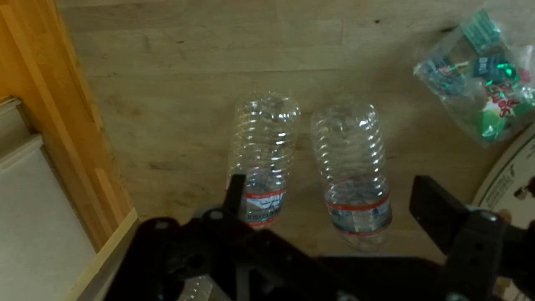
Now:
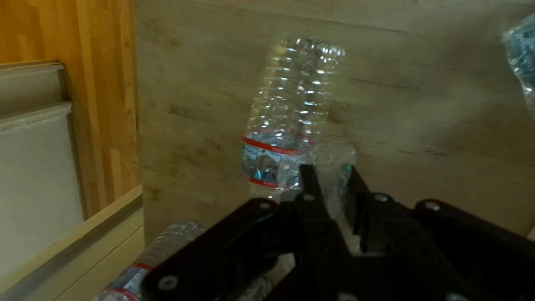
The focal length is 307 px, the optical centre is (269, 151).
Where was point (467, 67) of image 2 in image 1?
[395, 88]
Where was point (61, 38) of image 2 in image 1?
[7, 73]
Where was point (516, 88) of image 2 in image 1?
[437, 97]
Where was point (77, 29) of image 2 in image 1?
[22, 60]
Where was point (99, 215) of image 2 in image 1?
[108, 245]
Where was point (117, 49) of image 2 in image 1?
[70, 71]
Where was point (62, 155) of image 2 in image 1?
[48, 187]
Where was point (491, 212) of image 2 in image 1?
hidden
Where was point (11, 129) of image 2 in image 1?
out of view
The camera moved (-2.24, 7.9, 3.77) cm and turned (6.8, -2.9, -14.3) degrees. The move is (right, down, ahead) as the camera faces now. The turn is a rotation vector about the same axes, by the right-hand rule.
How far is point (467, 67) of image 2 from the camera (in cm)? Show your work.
Match in image 1: (395, 88)
Lens distortion: small
With the camera's turn undone = (395, 88) rotated by (-6.8, 2.9, 14.3) degrees = (419, 159)
Disparity in y = 159 - 67 = 92 px
Pixels from centre = 159 - 151 = 8 px
Depth = (focal length · move down - pixels from centre · move ahead) / disparity = (307 · 7.9 - 8 · 3.77) / 92 = (2425.3 - 30.16) / 92 = 2395.14 / 92 = 26.0 cm
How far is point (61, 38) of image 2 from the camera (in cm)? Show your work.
Match in image 1: (7, 73)
Lens distortion: small
With the camera's turn undone = (7, 73) rotated by (-6.8, 2.9, 14.3) degrees = (61, 57)
Disparity in y = 57 - 38 = 19 px
Pixels from centre = 57 - 151 = -94 px
Depth = (focal length · move down - pixels from centre · move ahead) / disparity = (307 · 7.9 - (-94) · 3.77) / 19 = (2425.3 - (-354.38)) / 19 = 2779.68 / 19 = 146.3 cm
